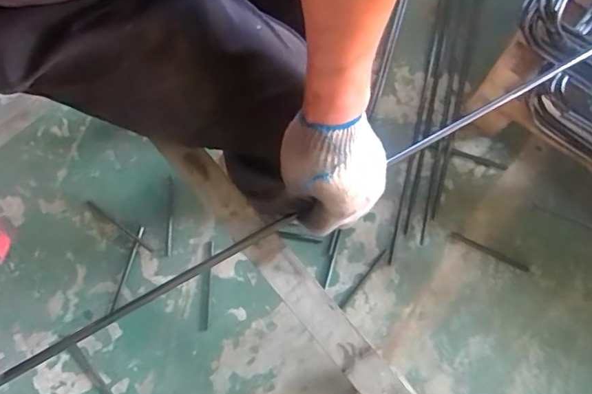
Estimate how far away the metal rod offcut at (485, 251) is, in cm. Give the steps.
Edges: (450, 233), (529, 271)
Actual size ≈ 18.7 cm
Apparent size = sqrt((529 - 450)^2 + (271 - 233)^2) = 88 px
Focal length ≈ 500 px
Depth = focal length * actual size / apparent size = 500 * 18.7 / 88 = 106.2 cm
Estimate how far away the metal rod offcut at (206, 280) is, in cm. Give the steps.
Edges: (208, 241), (203, 331)
Actual size ≈ 19.4 cm
Apparent size = sqrt((208 - 203)^2 + (331 - 241)^2) = 90 px
Depth = focal length * actual size / apparent size = 500 * 19.4 / 90 = 107.8 cm
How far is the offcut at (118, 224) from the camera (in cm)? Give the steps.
Edges: (88, 207), (153, 249)
Actual size ≈ 16.7 cm
Apparent size = sqrt((153 - 88)^2 + (249 - 207)^2) = 77 px
Depth = focal length * actual size / apparent size = 500 * 16.7 / 77 = 108.4 cm
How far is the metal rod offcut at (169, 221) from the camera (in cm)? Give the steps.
Edges: (171, 176), (169, 257)
Actual size ≈ 17.7 cm
Apparent size = sqrt((171 - 169)^2 + (257 - 176)^2) = 81 px
Depth = focal length * actual size / apparent size = 500 * 17.7 / 81 = 109.3 cm
